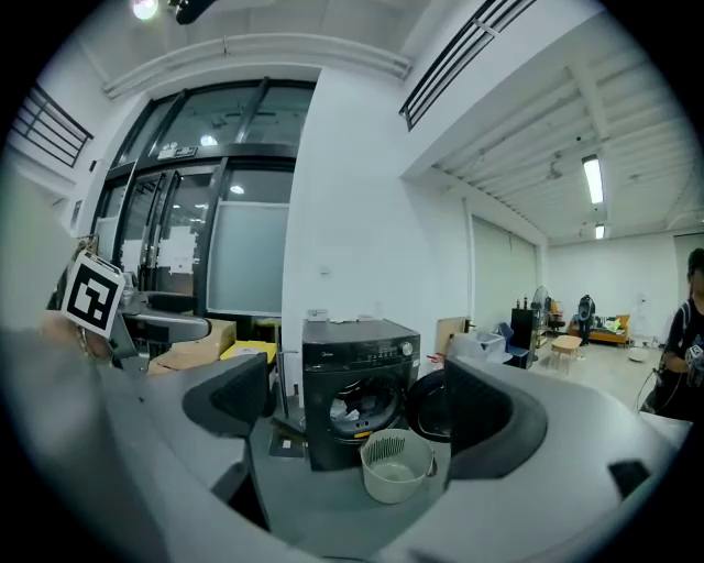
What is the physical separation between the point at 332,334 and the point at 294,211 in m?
1.203

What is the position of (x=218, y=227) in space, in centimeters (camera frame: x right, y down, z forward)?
(-149.9, -59.2, 154.2)

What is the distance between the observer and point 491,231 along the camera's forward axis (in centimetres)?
249.7

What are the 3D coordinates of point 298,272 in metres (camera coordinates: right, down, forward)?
(-0.470, -0.064, 1.457)

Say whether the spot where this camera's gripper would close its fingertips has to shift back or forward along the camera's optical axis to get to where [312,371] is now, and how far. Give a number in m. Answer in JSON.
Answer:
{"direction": "forward", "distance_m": 0.547}

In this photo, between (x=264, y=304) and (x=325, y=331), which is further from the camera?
(x=264, y=304)

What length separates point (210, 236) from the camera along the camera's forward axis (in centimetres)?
151.3

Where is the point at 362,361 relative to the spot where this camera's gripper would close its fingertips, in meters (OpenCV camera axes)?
(0.060, 0.319, 0.599)

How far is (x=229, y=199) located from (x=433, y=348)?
303.8cm

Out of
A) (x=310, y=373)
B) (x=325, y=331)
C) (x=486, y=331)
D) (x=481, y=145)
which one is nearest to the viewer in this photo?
(x=310, y=373)

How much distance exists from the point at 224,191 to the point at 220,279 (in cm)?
105.8

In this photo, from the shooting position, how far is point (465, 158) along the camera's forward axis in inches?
60.31

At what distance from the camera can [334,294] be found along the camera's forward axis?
153.9cm

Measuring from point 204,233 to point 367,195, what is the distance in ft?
6.158

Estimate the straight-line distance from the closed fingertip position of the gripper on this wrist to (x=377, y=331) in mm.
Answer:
825

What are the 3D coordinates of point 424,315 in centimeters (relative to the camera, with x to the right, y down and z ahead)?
(84.6, 41.4, 180.0)

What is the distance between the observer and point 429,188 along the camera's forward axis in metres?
1.901

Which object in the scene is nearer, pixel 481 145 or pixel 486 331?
pixel 481 145

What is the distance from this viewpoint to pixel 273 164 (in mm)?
1674

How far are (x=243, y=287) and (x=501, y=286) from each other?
405.0 centimetres

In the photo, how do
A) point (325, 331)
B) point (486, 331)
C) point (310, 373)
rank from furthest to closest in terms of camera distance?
point (486, 331)
point (325, 331)
point (310, 373)

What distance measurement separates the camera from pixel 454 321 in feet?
6.245

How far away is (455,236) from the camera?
199.8 centimetres

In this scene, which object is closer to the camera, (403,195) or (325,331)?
(325,331)

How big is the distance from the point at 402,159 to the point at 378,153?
28.9cm

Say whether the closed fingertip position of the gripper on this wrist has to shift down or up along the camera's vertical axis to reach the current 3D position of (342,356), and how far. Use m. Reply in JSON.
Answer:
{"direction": "down", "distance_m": 0.287}

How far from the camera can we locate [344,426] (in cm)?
72.1
